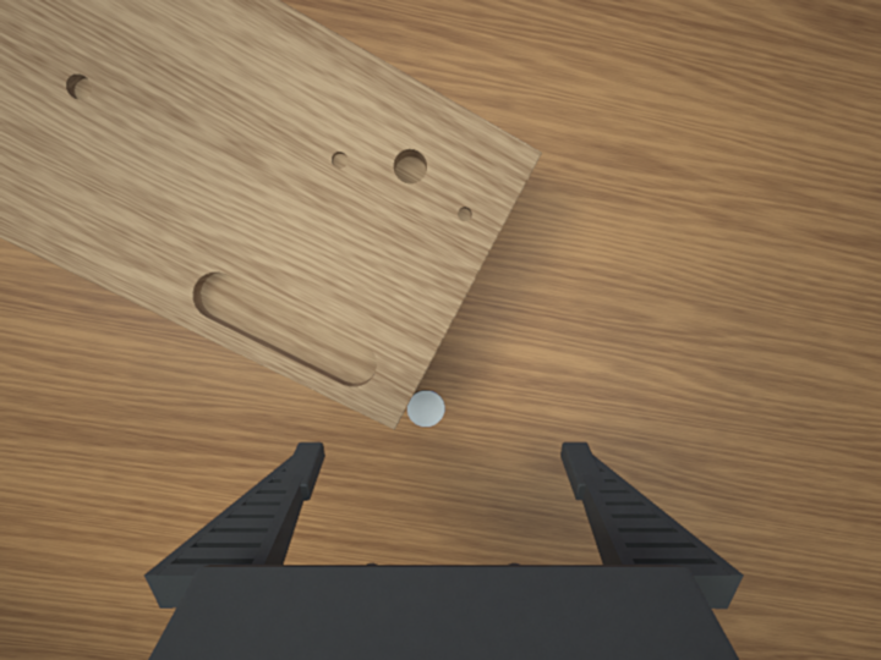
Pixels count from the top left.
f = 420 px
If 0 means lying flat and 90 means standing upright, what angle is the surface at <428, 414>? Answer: roughly 0 deg
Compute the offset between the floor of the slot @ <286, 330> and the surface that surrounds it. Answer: roughly 0.007 m
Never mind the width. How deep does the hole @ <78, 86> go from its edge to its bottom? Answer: roughly 0.004 m
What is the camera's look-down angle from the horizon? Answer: roughly 83 deg
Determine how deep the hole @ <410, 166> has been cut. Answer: roughly 0.011 m
